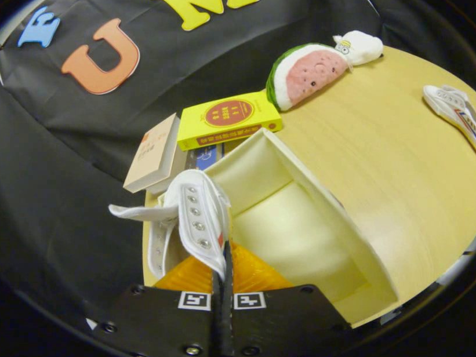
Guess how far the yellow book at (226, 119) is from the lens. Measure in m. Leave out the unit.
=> 0.461
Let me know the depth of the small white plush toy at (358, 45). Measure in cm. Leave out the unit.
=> 36.3
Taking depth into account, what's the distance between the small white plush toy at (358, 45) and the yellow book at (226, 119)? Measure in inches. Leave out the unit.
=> 20.7
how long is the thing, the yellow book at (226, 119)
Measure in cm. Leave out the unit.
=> 26.2
